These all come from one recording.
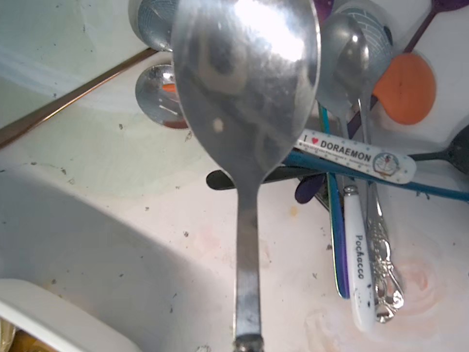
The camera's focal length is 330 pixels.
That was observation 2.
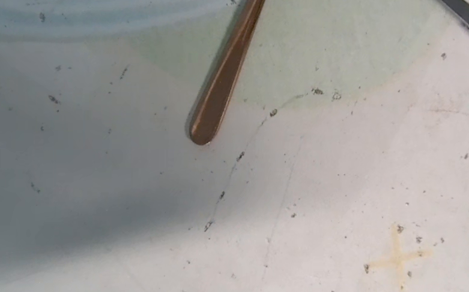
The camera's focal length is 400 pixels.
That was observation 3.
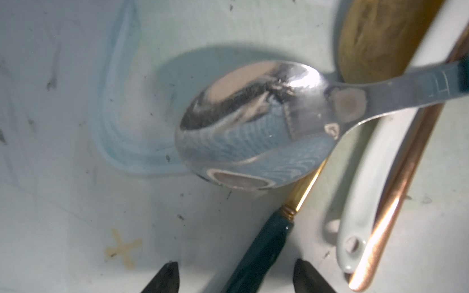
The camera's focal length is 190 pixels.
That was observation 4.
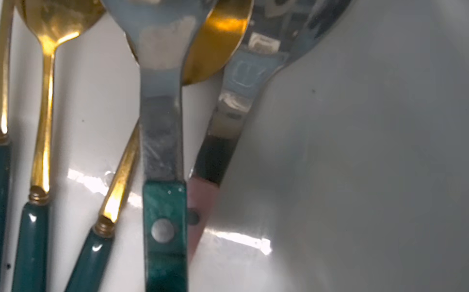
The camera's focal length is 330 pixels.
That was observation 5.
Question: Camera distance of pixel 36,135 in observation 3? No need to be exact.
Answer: 17 cm

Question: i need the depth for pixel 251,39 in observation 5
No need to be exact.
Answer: 11 cm

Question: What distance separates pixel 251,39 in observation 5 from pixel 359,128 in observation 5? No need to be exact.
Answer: 5 cm

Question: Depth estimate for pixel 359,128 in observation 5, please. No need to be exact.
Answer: 12 cm

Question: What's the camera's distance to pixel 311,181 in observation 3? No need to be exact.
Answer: 17 cm

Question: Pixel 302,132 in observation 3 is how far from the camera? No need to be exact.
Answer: 17 cm

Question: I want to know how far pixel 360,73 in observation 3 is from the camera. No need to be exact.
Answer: 17 cm

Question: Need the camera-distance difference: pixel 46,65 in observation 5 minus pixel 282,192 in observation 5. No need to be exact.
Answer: -3 cm

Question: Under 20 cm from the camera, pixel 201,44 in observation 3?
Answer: yes

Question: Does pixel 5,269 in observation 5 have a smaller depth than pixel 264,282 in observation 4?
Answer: no

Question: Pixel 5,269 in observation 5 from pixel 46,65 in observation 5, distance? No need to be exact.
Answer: 9 cm

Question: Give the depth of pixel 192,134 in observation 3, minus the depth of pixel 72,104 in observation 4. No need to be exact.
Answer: 8 cm

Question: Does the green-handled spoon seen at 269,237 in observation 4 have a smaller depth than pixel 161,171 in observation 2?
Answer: yes

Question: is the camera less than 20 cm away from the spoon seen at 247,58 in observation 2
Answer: yes

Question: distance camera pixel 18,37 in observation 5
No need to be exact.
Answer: 10 cm

